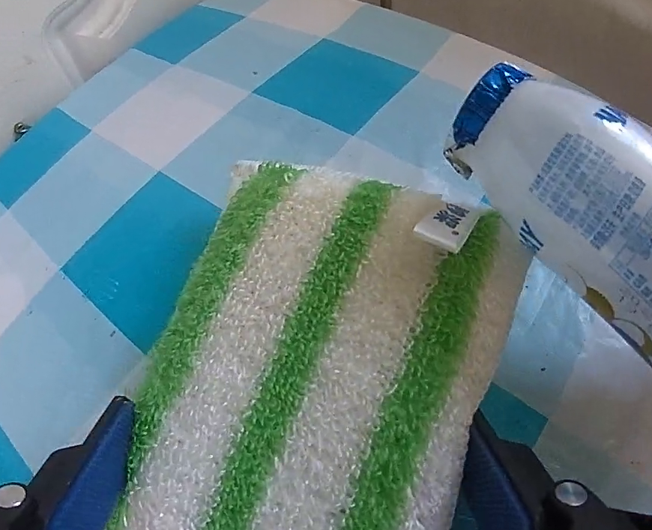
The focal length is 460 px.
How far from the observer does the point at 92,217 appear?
0.167 metres

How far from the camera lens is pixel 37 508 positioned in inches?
2.38

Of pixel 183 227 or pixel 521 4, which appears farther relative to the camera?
pixel 521 4

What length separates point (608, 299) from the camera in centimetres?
8.6

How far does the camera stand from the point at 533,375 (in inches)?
4.94

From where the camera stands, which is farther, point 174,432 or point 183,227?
point 183,227

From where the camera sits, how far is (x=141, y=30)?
0.240 metres

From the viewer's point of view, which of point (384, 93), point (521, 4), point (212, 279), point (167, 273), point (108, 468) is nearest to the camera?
point (108, 468)

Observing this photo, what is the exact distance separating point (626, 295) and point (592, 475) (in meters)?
0.062

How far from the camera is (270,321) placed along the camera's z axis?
110 millimetres

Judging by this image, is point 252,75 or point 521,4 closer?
point 252,75

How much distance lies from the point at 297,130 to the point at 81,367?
12.3cm

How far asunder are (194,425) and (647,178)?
0.112 metres

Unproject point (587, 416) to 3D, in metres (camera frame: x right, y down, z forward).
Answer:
(0.080, 0.044, 0.117)

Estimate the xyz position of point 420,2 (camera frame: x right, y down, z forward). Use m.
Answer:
(0.105, -0.280, 0.427)

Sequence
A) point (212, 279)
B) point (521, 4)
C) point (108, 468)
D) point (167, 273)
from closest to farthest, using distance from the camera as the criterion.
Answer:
point (108, 468)
point (212, 279)
point (167, 273)
point (521, 4)

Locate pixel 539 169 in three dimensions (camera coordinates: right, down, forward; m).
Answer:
(0.045, -0.020, 0.088)

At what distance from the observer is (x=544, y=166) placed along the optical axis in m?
0.087

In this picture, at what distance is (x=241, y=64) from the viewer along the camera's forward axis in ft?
0.693

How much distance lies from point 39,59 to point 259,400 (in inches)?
8.75

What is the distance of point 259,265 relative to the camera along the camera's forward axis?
0.117 m

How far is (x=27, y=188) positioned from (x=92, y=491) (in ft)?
0.532

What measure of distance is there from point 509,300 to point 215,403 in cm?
7.5
